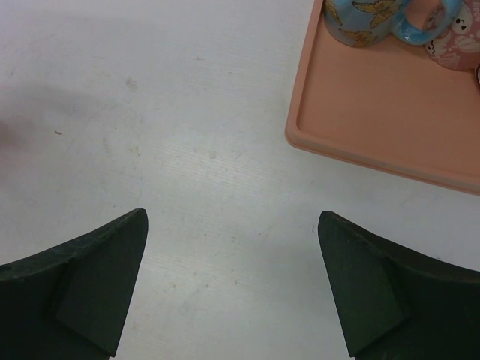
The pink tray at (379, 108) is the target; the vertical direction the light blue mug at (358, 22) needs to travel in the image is down.
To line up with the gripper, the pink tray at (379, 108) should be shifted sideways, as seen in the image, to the left.
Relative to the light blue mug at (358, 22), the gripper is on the left.
